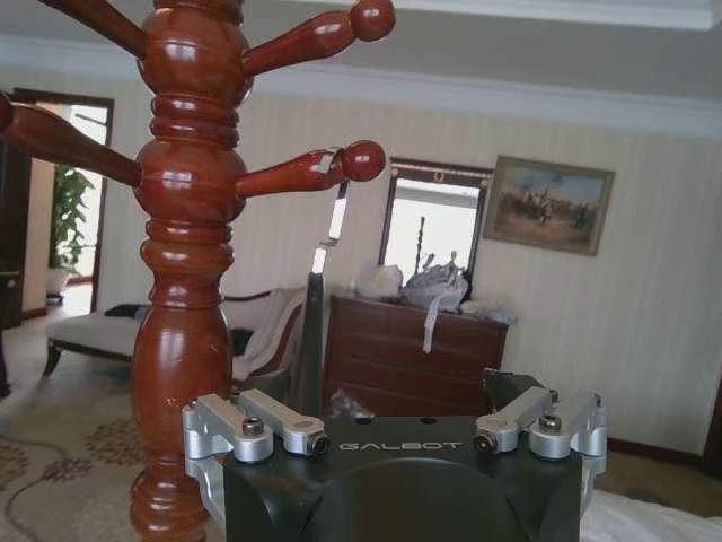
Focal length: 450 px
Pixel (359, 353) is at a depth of 302 centimetres.
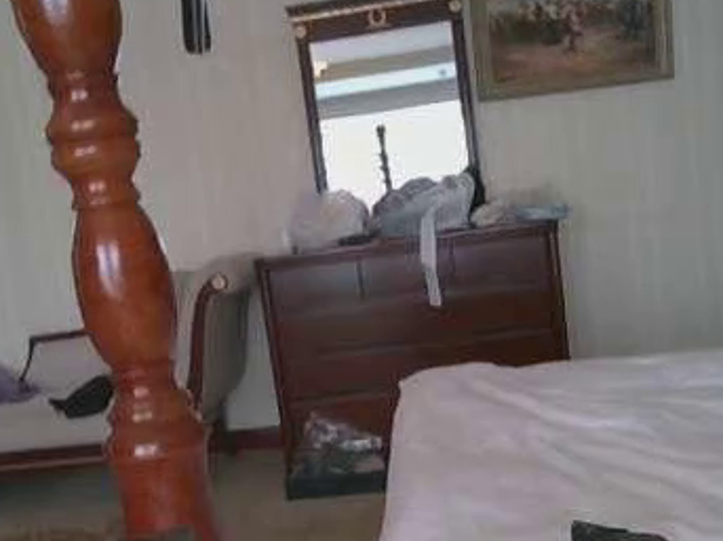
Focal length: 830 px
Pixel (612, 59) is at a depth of 362 centimetres.
